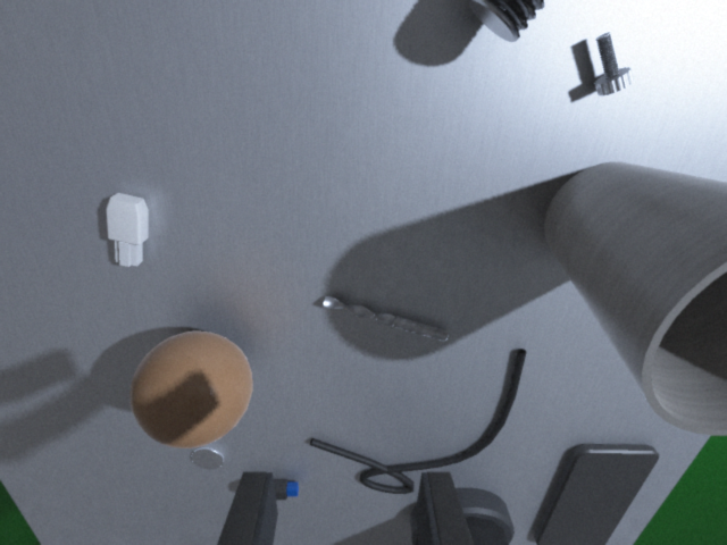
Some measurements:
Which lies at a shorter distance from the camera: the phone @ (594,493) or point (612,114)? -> That would be point (612,114).
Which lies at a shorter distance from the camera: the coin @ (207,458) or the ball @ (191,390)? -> That would be the ball.
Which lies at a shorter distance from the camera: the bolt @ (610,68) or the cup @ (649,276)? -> That would be the cup.
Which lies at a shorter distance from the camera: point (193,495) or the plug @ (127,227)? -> That would be the plug @ (127,227).
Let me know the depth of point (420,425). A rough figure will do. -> Around 30 centimeters.
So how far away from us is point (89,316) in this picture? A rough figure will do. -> I'd estimate 25 centimeters.
